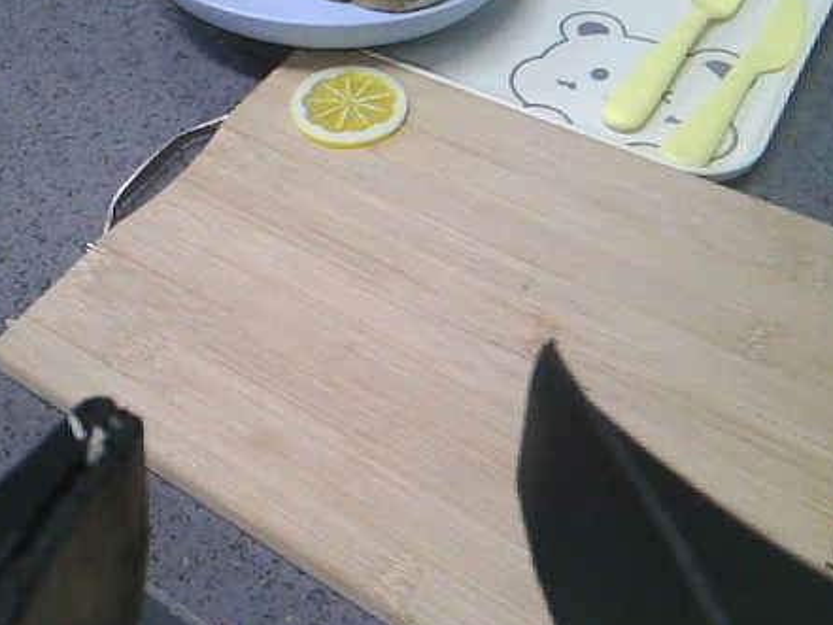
How far must I push the gripper forward so the fingertips line up with the wooden cutting board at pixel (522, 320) (cm)? Roughly is fine. 24
What's the camera depth reading for the yellow fork (cm)? Roughly is fine. 50
Sideways distance, fingertips to the wooden cutting board (cm)? Roughly is fine. Use signs: + is left. -8
left or right for the yellow fork right
